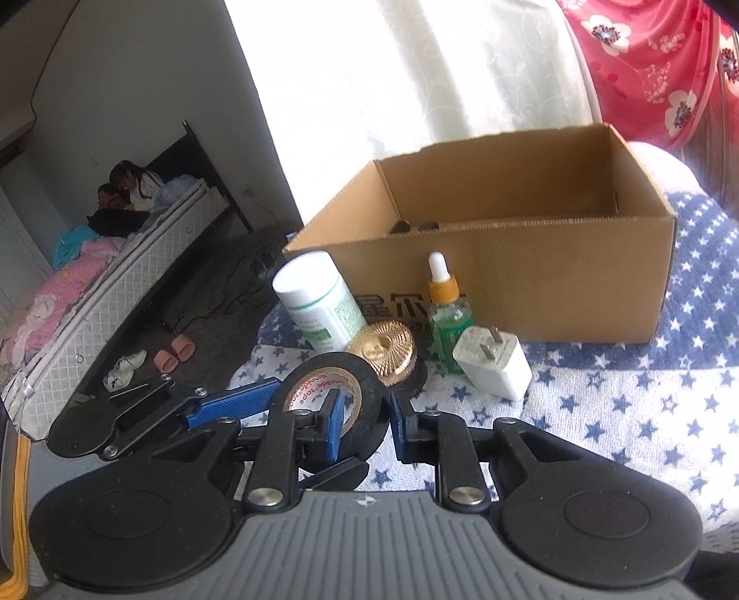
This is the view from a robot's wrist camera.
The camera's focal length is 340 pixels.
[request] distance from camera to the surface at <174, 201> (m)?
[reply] 1.888 m
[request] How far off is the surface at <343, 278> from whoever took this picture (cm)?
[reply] 26.6 cm
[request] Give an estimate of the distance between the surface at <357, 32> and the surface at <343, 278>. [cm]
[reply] 58.7 cm
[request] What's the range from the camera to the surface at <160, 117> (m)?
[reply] 1.787 m
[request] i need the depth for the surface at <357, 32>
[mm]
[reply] 514 mm
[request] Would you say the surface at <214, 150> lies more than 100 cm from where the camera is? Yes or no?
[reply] Yes
